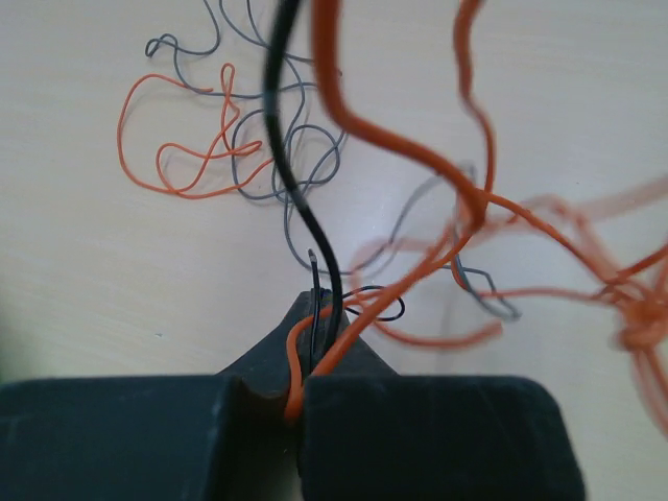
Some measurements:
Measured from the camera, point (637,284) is 20.9 cm away.
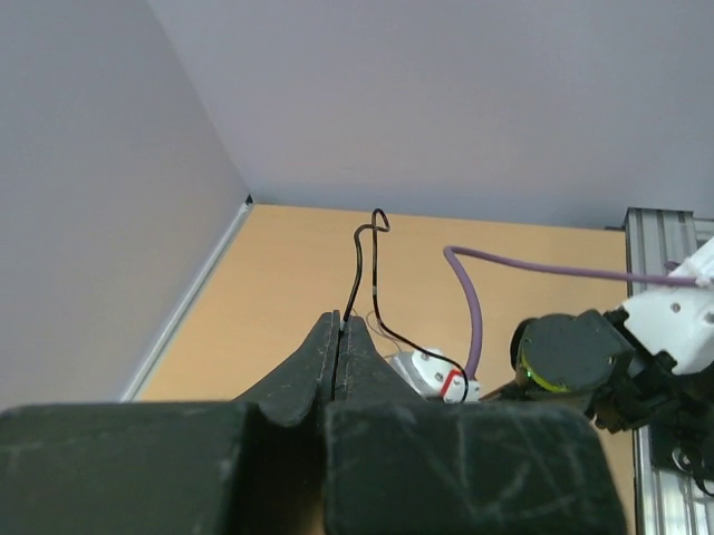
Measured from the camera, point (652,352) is 32.5 cm away.
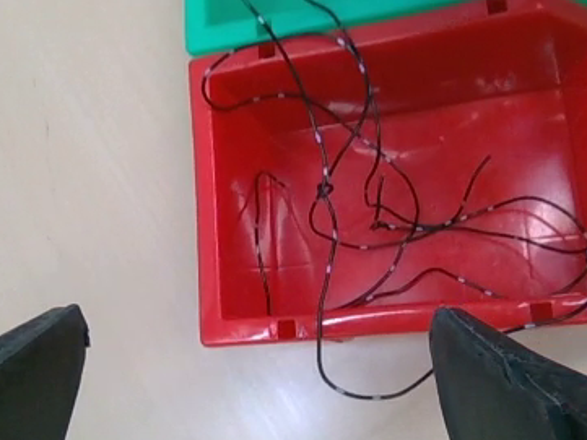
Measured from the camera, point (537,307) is 21.3 cm away.
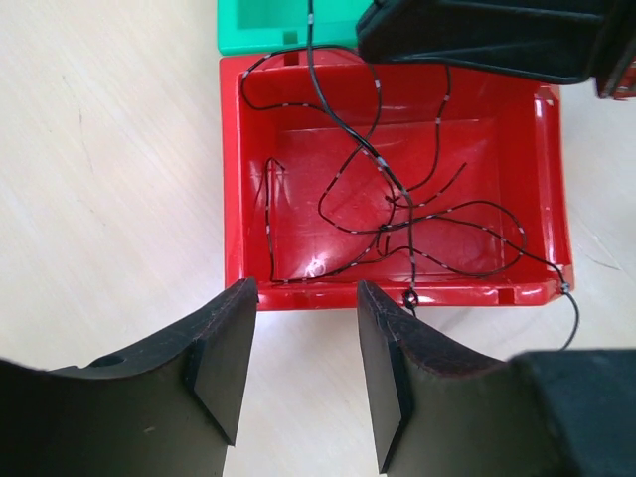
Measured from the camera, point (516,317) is 23.9 cm away.
